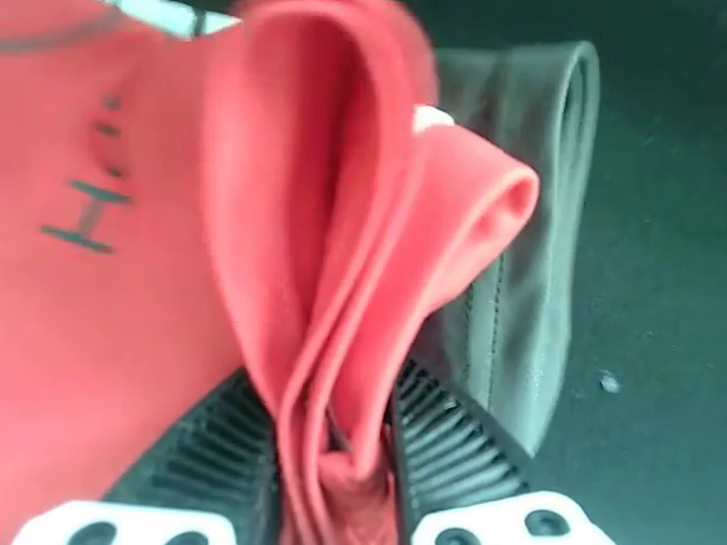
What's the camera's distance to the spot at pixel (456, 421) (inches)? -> The spot at pixel (456, 421) sits 3.9in from the camera.
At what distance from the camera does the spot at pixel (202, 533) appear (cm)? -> The spot at pixel (202, 533) sits 7.4cm from the camera.
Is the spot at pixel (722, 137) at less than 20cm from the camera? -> no
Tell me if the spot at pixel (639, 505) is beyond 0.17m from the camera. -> yes
